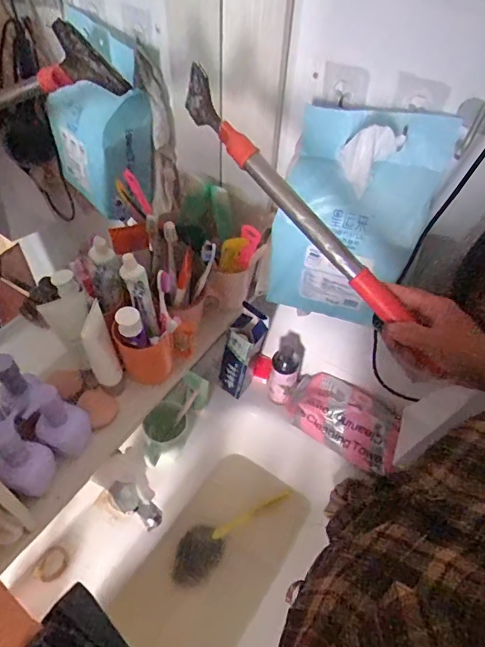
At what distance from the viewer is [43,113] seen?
2.632ft

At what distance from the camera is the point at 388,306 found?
452mm

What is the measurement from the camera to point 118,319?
567 millimetres

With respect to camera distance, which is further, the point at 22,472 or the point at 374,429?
the point at 374,429

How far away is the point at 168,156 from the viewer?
2.547 feet

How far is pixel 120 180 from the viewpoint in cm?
73.6

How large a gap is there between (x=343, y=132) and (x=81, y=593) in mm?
547

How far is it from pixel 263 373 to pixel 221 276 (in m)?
0.392

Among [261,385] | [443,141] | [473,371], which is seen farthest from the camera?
[261,385]

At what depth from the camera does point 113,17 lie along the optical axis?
27.05 inches

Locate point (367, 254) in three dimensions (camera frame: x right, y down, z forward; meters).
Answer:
(0.158, -0.087, 0.580)

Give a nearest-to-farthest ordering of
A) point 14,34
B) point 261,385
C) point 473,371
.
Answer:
point 473,371
point 14,34
point 261,385

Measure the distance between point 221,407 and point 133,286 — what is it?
0.459m

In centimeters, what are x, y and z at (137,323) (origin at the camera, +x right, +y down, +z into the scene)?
(-13.2, 0.0, 57.9)

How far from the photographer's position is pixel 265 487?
3.268 ft

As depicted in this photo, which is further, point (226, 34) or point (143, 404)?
point (143, 404)

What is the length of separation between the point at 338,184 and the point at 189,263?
23.1 cm

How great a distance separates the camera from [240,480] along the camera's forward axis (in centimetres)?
99.9

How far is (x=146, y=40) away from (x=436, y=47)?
40.5 cm

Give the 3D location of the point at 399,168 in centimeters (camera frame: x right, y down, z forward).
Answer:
(18.6, -18.3, 54.3)

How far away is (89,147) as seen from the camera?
0.729 metres

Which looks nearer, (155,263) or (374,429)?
(155,263)

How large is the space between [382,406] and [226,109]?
1.937ft
